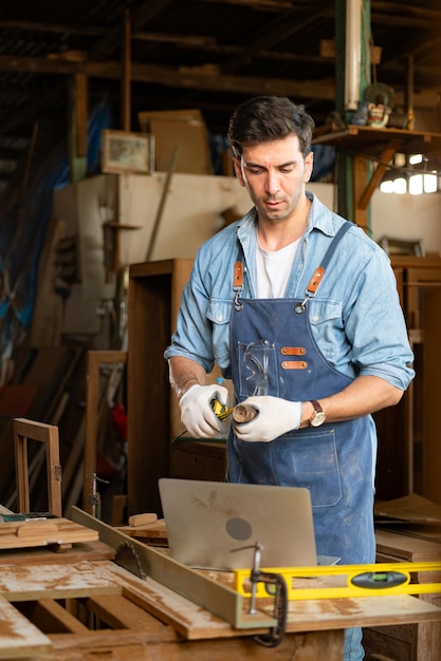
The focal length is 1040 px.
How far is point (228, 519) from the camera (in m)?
2.14
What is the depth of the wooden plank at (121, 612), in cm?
204.5
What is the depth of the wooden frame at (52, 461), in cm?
311.5
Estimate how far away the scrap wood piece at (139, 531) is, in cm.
276.6
